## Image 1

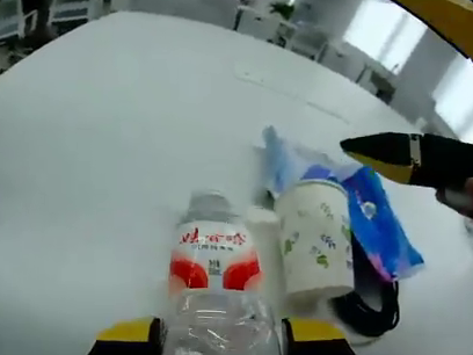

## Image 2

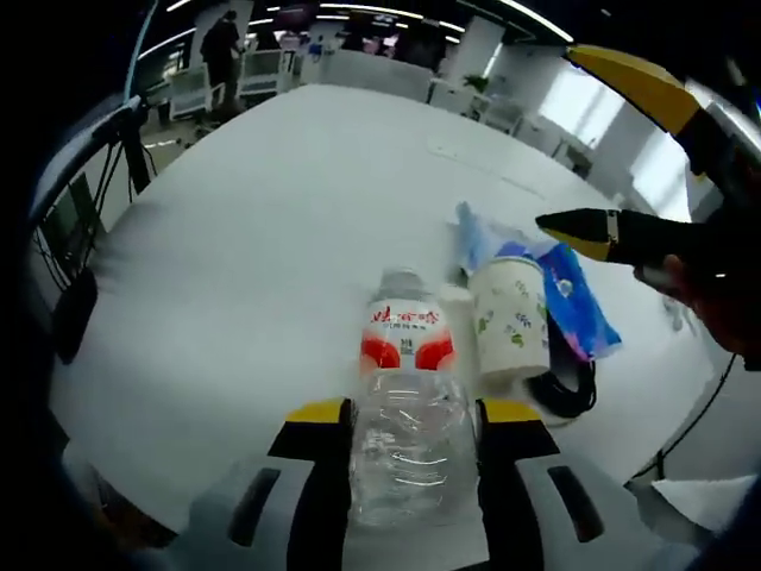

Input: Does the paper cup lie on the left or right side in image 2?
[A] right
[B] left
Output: [A] right
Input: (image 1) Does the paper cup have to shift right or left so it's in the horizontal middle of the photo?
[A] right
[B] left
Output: [B] left
